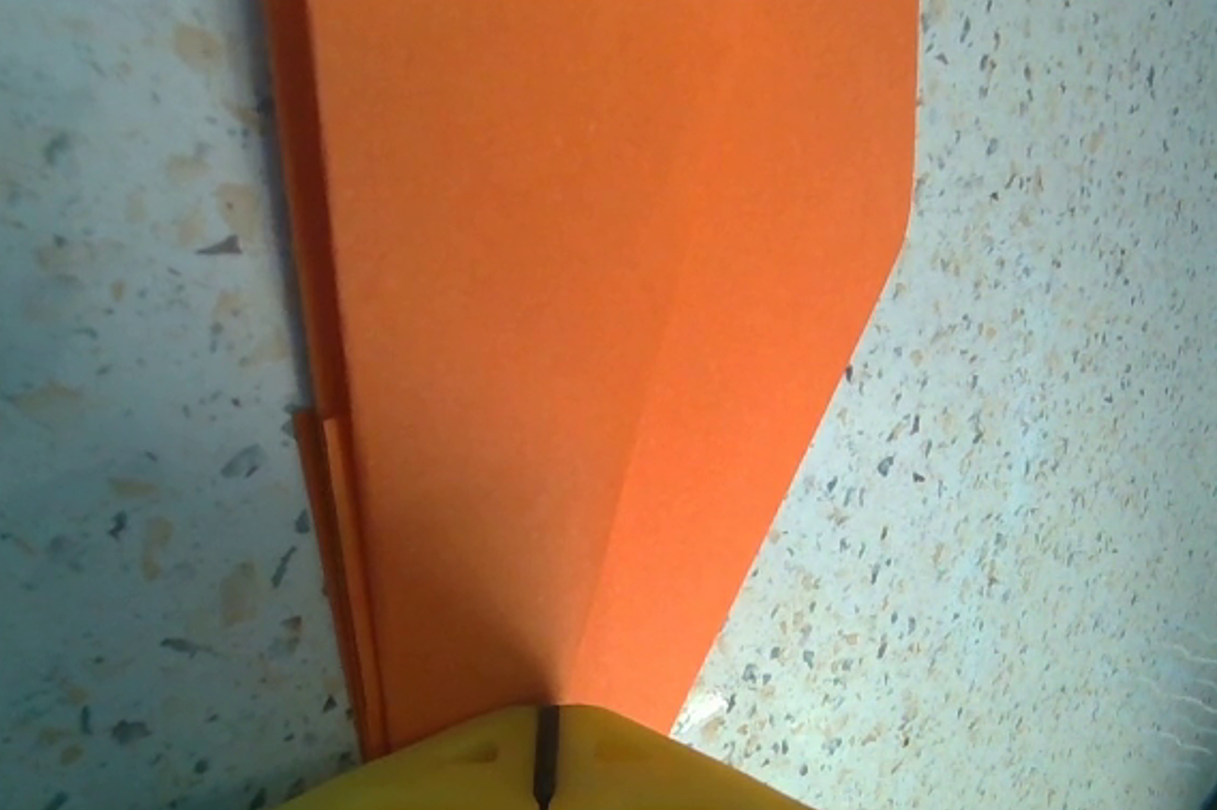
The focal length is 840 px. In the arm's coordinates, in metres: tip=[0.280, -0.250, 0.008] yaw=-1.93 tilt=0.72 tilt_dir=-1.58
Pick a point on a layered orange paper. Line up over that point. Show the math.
Layered orange paper: pixel (603, 168)
Going straight down, the gripper lands at: (531, 743)
Offset right in the image ≈ 0.008 m
Offset up in the image ≈ 0.062 m
Image right, in the arm's axes = (cos(yaw), sin(yaw)) = (cos(-1.93), sin(-1.93)) = (-0.352, -0.936)
Image up, in the arm's axes = (-sin(yaw), cos(yaw)) = (0.936, -0.352)
Move = offset right · image right + offset up · image up = 0.008 · (-0.352, -0.936) + 0.062 · (0.936, -0.352) = (0.055, -0.029) m
Target = tip + move = (0.280, -0.250) + (0.055, -0.029) = (0.335, -0.279) m
Length of the move = √(0.055² + (-0.029)²) = 0.062 m
Lined up before moving (within 0.02 m)? 0.062 ≥ 0.02, so no
